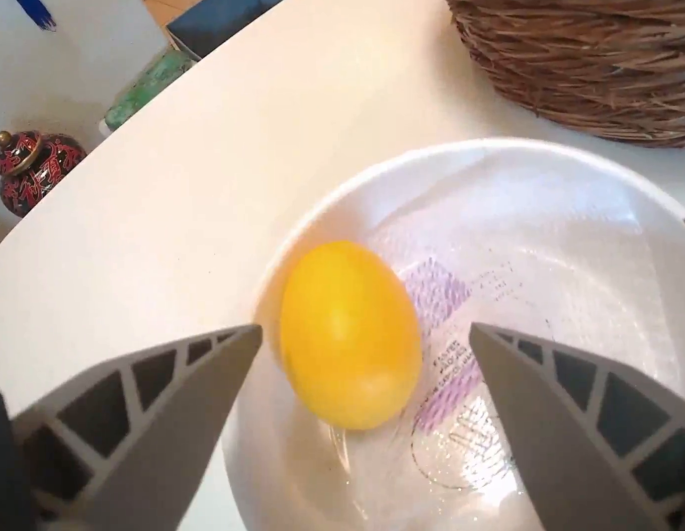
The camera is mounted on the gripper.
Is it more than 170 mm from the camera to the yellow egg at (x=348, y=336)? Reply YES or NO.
NO
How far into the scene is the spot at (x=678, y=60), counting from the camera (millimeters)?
136 mm
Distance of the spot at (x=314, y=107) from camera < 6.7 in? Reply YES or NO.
NO
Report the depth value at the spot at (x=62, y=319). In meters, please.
0.25 m
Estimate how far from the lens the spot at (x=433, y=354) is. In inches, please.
6 in
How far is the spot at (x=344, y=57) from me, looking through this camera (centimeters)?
28 cm
